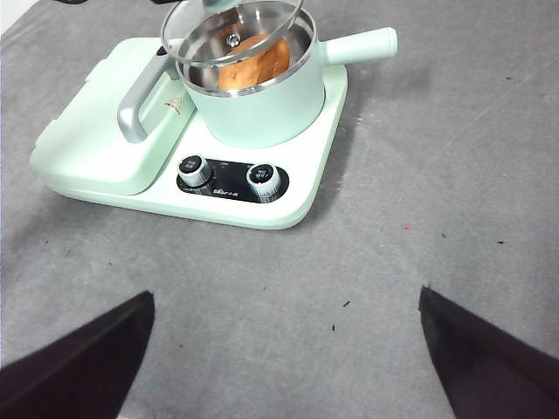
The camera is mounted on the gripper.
- Find the real distance, not the image one, between the surface at (x=182, y=282) and the surface at (x=272, y=25).
a. 303mm
b. 509mm
- a
- how far apart the surface at (x=376, y=396) and the surface at (x=463, y=140)
a. 203mm
b. 136mm
c. 91mm
d. 305mm
- d
- With the surface at (x=530, y=234) as zero, what's the depth of the surface at (x=463, y=140)?
a. 36mm
b. 78mm
- b
- Need depth of the surface at (x=376, y=396) from the camera.
a. 210mm
b. 340mm
- b
- please estimate depth for the surface at (x=272, y=25)
a. 288mm
b. 668mm
c. 438mm
- c
